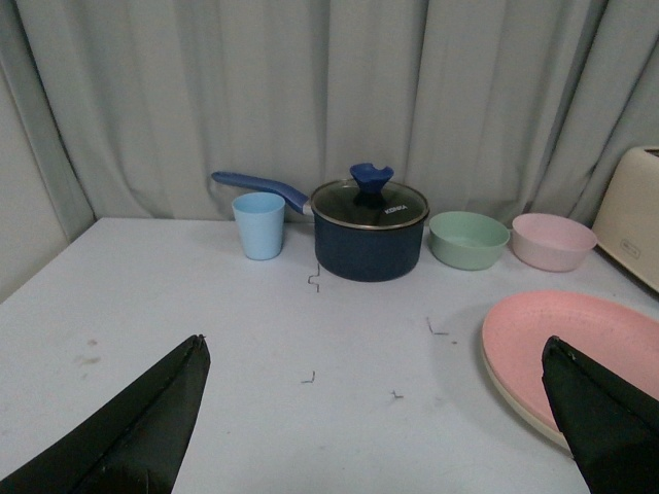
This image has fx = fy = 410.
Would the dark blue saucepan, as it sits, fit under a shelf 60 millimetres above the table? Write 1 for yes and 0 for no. 0
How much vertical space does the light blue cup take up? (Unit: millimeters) 85 millimetres
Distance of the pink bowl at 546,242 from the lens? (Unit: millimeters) 662 millimetres
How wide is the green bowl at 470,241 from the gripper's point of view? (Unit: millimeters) 115 millimetres
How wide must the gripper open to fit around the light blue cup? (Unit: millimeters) 62 millimetres
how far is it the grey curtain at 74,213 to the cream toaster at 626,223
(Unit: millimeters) 855 millimetres
